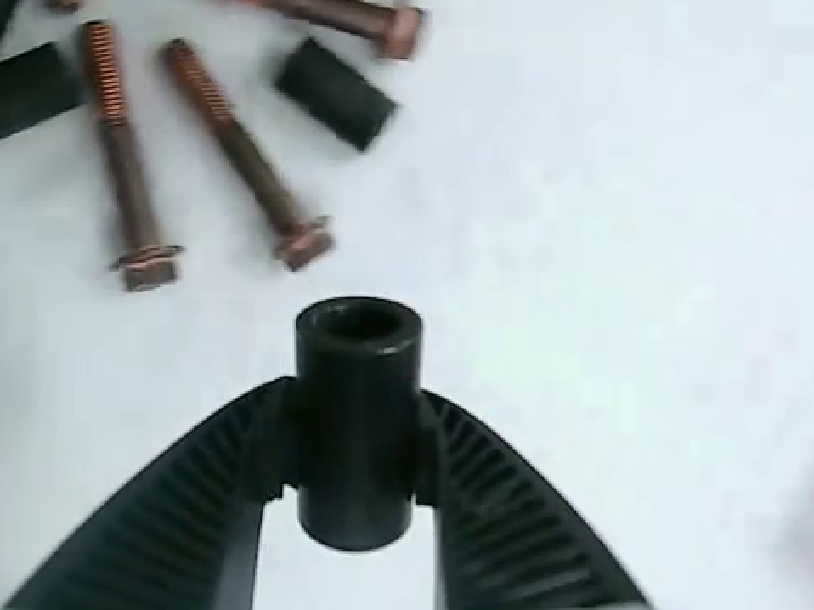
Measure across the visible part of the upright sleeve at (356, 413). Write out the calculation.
Actual size ~ 4.5 cm
Edges: (345, 551), (366, 297)
Size in pixels = sqrt((366 - 345)**2 + (551 - 297)**2) = 255 px
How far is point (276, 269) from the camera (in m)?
0.227
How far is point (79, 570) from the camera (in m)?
0.090
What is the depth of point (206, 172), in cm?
22.2
